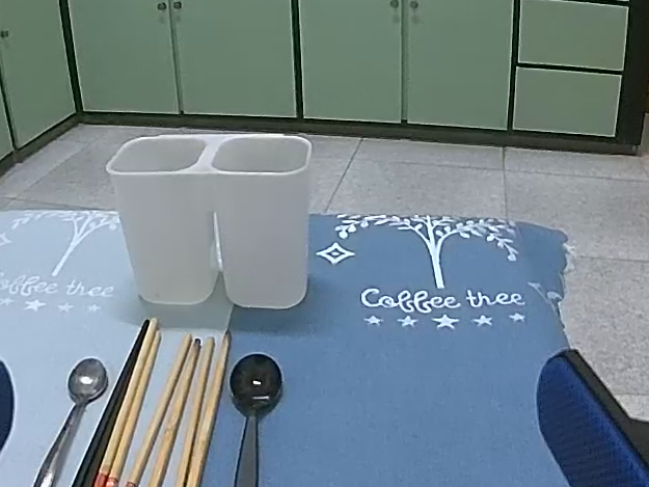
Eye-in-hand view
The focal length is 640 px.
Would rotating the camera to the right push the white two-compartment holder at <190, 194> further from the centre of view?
yes
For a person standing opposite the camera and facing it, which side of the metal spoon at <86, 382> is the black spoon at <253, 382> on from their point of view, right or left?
left
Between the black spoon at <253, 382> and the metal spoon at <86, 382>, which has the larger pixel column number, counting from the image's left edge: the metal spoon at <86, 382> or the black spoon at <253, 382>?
the black spoon
